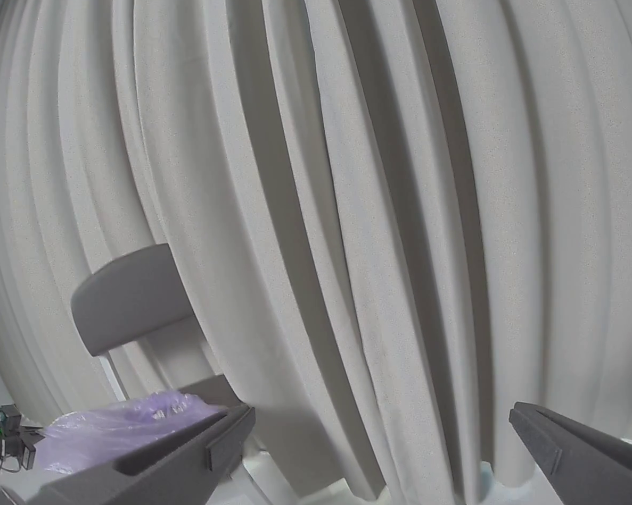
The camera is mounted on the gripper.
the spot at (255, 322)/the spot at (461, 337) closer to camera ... The spot at (461, 337).
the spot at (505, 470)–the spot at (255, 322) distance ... 70 centimetres.
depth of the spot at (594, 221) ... 31 centimetres.
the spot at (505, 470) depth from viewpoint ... 44 centimetres.
